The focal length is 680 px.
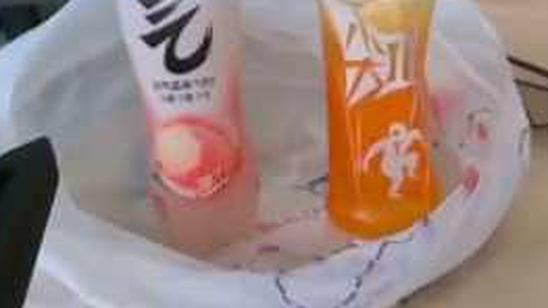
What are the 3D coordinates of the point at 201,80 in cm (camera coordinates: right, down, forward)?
(-3.9, -3.9, 37.2)

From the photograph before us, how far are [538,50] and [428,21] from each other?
1.057 ft

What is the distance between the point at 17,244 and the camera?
0.10 m

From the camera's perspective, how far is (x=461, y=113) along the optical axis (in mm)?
434

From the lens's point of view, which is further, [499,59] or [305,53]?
[305,53]

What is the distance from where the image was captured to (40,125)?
15.70 inches

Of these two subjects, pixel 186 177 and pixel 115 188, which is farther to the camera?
pixel 115 188

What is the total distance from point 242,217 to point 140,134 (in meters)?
0.12

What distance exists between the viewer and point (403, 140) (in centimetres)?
35.5

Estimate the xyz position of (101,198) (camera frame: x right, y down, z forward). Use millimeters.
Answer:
(-115, 30, 454)

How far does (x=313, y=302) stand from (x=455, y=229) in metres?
0.08

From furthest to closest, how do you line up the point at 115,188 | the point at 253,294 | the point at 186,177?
1. the point at 115,188
2. the point at 186,177
3. the point at 253,294

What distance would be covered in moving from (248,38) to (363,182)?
0.524ft

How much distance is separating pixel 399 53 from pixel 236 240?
0.505 ft

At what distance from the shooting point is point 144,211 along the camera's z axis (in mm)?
457

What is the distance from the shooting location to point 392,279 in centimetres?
31.9

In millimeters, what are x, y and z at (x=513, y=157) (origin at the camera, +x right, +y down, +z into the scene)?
(133, 2, 381)

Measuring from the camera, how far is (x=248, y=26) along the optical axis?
1.545ft

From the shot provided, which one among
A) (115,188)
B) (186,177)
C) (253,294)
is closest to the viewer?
(253,294)

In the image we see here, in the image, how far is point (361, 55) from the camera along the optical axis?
338mm

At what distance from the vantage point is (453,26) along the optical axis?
440 mm

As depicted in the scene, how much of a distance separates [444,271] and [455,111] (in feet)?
0.43

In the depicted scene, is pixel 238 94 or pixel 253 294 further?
pixel 238 94
